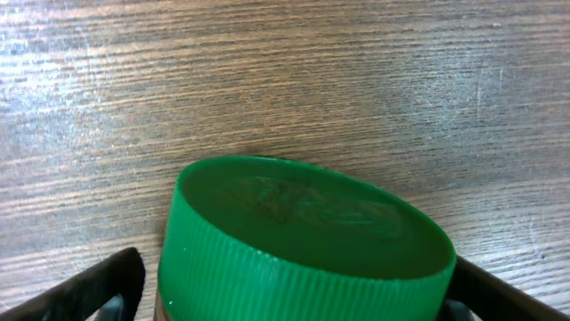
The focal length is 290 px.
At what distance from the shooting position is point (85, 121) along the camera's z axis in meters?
0.093

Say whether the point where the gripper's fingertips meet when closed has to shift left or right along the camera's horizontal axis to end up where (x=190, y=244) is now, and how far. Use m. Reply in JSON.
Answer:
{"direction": "left", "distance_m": 0.021}

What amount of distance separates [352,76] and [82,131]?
0.092 meters

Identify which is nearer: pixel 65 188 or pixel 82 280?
pixel 82 280

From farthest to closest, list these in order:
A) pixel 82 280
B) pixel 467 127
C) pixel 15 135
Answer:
1. pixel 467 127
2. pixel 15 135
3. pixel 82 280

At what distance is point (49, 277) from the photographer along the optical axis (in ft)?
0.343

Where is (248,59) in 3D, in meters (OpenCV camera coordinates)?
(-0.012, -0.033, 0.095)

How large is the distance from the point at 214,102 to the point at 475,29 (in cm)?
9.6

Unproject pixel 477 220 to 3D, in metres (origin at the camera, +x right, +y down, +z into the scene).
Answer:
(0.082, 0.025, 0.123)

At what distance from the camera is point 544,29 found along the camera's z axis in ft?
0.346

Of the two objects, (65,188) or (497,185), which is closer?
(65,188)

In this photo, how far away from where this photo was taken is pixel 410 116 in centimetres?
10.7

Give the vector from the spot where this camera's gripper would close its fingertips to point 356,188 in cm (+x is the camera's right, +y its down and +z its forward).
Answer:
(2.5, -2.4, 0.5)

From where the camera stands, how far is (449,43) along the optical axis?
10.2 centimetres

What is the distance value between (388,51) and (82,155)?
110mm

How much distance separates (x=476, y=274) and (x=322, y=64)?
0.247 ft

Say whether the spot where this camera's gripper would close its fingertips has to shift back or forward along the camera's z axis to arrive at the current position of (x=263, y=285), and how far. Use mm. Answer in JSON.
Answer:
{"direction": "back", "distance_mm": 37}

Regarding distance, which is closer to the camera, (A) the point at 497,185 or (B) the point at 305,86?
(B) the point at 305,86

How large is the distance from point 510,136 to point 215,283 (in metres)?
0.123

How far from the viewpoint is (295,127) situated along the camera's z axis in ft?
0.336

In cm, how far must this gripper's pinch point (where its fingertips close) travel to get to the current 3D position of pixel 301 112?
5.1

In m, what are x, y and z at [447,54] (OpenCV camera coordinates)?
(0.058, -0.038, 0.103)

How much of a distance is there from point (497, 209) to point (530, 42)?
67 millimetres

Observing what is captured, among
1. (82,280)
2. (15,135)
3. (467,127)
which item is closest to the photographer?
(82,280)

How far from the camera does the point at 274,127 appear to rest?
0.333 ft

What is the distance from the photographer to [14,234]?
0.099m

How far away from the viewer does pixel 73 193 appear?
0.098 meters
